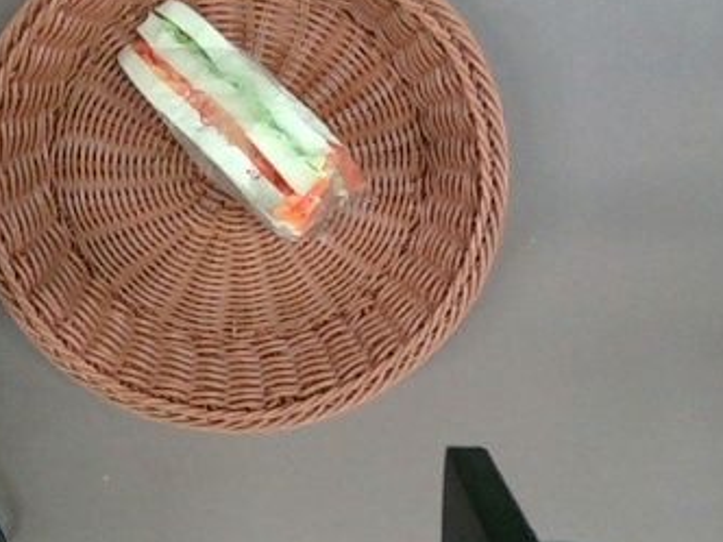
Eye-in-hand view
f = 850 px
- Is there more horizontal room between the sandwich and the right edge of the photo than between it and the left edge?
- yes
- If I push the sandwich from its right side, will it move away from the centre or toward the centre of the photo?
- away from the centre
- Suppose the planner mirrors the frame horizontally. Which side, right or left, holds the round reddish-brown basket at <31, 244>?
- right
